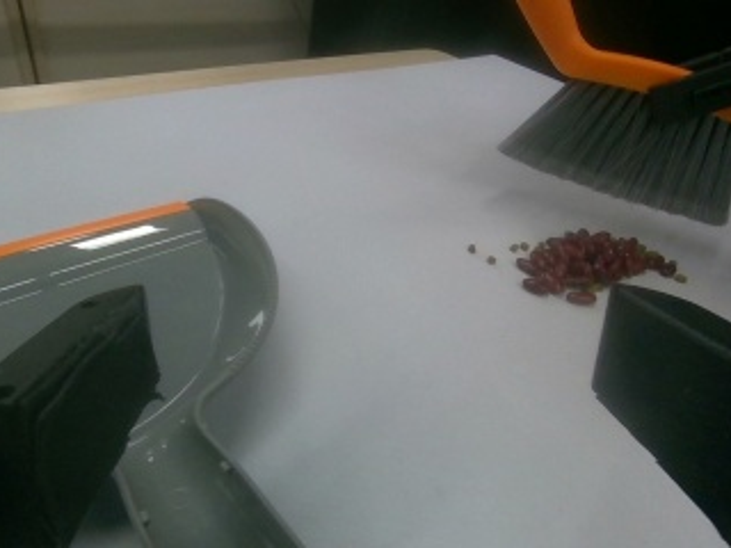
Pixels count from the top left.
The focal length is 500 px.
The spot at pixel [272, 400] has a depth from the camera of 18.9cm.
A straight line from the spot at pixel [414, 434] to the spot at pixel [55, 124] would be 31.0cm long.
The straight-line distance between the spot at pixel [26, 492] and the spot at pixel [291, 58] is 178.8cm.
The spot at pixel [55, 124] lies at roughly 32.0cm from the camera.
Looking at the spot at pixel [442, 158] and the spot at pixel [414, 434], the camera sits closer to the spot at pixel [414, 434].
From where the picture was taken, the spot at pixel [259, 119] is about 38.4cm away.
Of the spot at pixel [291, 58] and the spot at pixel [26, 492], the one nearer the lens is the spot at pixel [26, 492].
